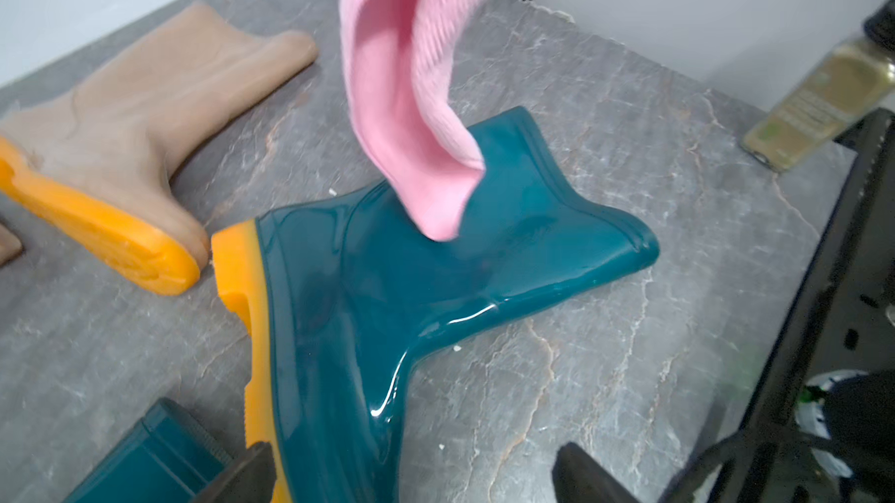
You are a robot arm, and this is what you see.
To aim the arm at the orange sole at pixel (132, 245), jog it 15.8 centimetres left and 1.3 centimetres up.
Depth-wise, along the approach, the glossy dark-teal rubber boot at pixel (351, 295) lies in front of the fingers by 10.7 centimetres.
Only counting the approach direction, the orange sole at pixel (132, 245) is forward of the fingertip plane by 10.9 centimetres.
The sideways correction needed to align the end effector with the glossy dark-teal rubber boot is 3.8 centimetres left.
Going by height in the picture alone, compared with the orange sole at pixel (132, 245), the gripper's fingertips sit lower.
